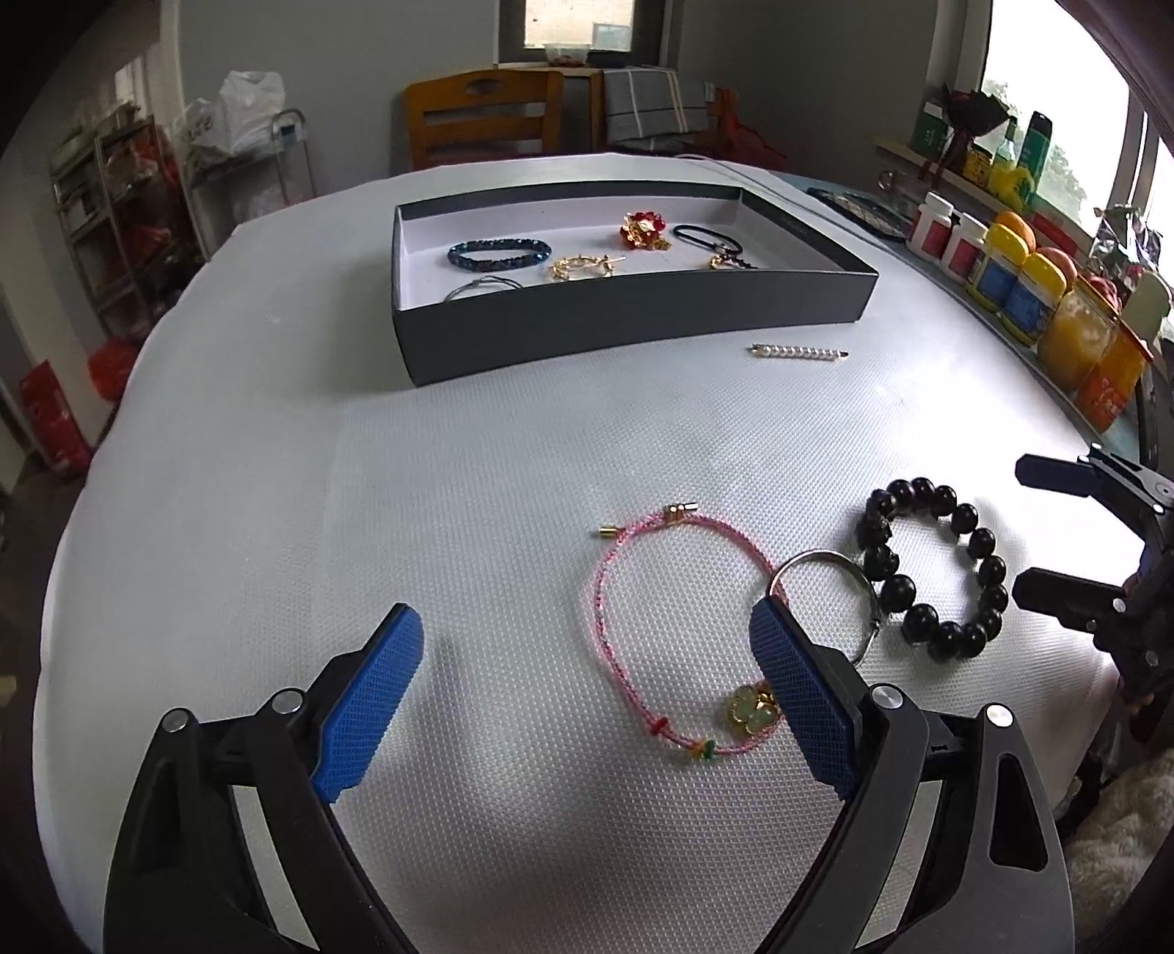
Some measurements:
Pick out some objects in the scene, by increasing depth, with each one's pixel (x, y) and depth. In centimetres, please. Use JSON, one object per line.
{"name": "black bead bracelet", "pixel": [947, 641], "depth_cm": 11.6}
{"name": "dark gray box", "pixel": [439, 340], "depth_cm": 17.8}
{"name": "gold bracelet", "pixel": [563, 269], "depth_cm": 24.9}
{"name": "blue braided bracelet", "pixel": [538, 251], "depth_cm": 27.7}
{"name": "red gold brooch", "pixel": [641, 230], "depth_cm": 28.2}

